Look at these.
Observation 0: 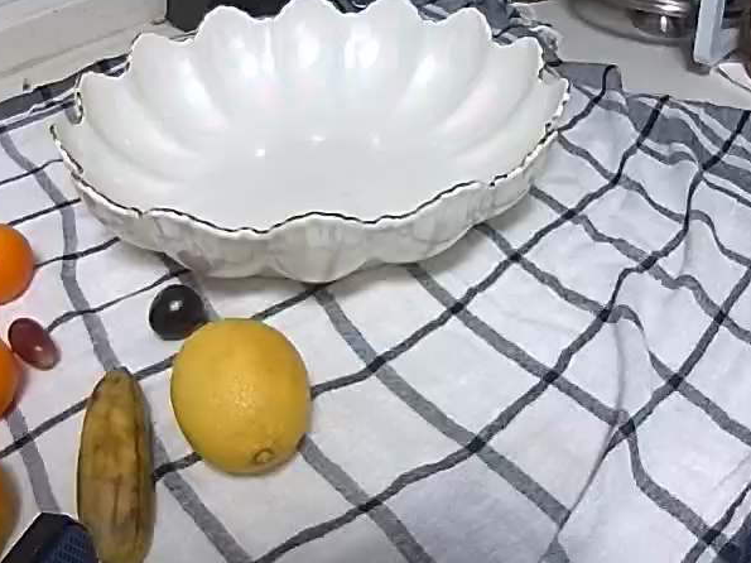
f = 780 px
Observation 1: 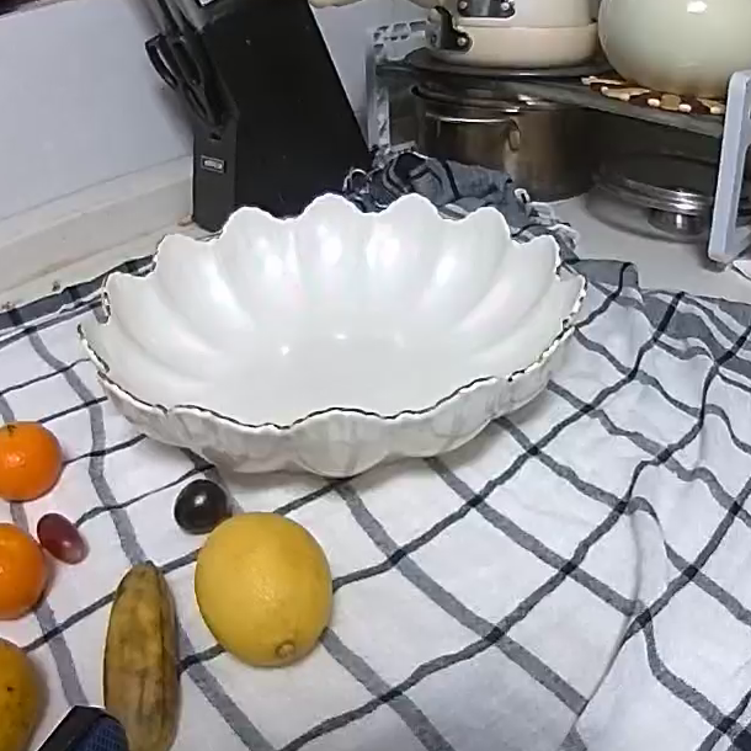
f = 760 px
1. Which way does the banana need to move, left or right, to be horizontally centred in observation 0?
right
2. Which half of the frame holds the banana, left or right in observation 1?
left
